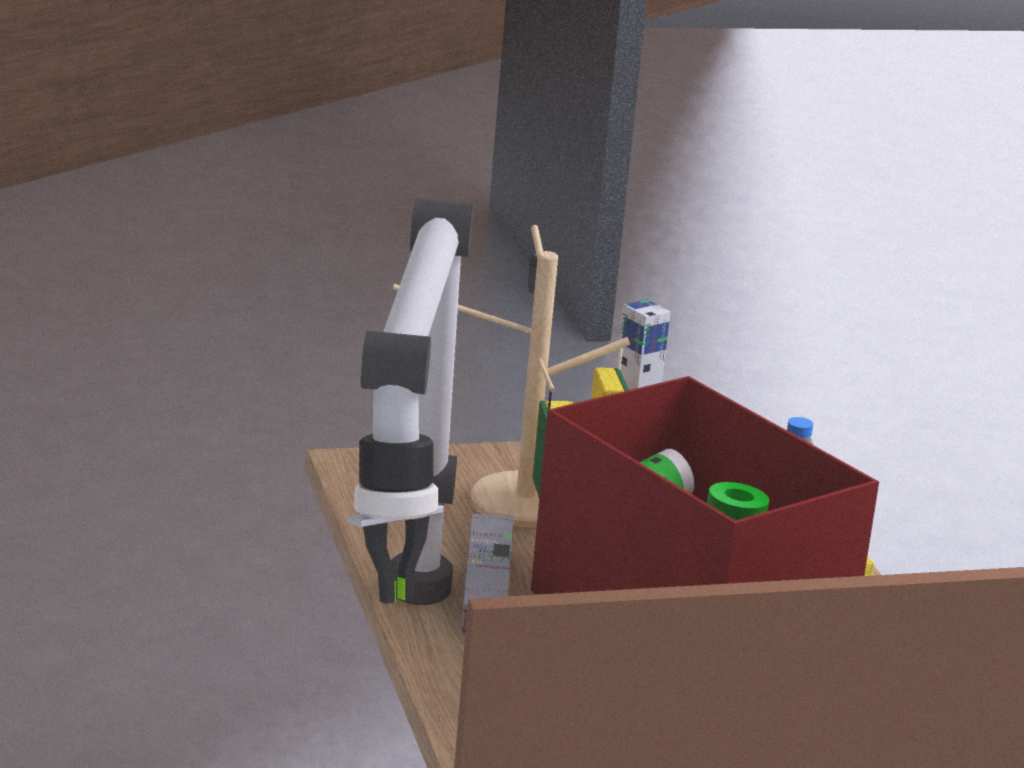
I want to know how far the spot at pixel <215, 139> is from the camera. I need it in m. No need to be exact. 6.0 m
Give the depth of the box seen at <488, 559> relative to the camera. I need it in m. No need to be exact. 2.6 m
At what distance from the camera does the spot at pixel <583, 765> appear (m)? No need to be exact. 2.2 m
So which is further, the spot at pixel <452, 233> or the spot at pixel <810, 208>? the spot at pixel <810, 208>
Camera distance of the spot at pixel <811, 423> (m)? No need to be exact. 2.8 m
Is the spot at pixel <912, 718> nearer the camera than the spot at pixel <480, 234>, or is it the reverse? the spot at pixel <912, 718>
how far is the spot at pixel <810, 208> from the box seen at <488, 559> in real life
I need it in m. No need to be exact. 3.4 m
